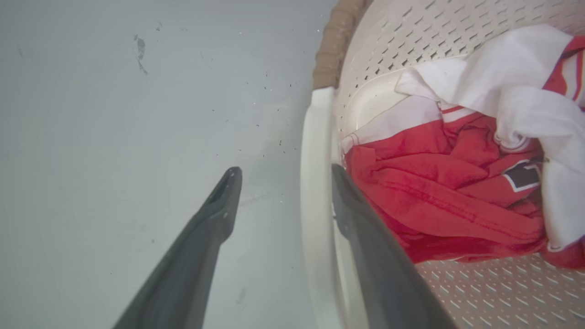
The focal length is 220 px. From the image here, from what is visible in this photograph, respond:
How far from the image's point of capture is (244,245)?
269 mm

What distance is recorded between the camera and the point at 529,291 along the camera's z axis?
0.561 feet

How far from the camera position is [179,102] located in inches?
10.40

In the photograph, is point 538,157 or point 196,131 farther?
point 196,131

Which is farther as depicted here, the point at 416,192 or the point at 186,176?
the point at 186,176

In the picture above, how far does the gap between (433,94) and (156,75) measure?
1.010 feet

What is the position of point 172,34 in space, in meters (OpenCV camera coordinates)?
(-0.140, -0.144, 0.257)

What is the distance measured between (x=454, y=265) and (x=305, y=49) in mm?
268

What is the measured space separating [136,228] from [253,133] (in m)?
0.197

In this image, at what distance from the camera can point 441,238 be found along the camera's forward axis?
20.7 centimetres

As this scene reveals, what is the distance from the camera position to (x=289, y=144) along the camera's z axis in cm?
25.7

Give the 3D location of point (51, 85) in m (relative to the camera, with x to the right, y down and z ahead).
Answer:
(-0.313, -0.093, 0.275)

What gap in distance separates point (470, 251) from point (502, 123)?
11.5 centimetres

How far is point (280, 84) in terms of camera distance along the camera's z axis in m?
0.252

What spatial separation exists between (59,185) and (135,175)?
0.119m

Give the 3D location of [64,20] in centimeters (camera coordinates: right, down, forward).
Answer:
(-29.0, -17.4, 26.5)

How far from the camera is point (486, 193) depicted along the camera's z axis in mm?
183

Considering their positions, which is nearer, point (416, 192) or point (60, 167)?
point (416, 192)

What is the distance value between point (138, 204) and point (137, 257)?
72mm

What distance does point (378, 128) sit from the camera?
231 millimetres

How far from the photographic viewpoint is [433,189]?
198 mm
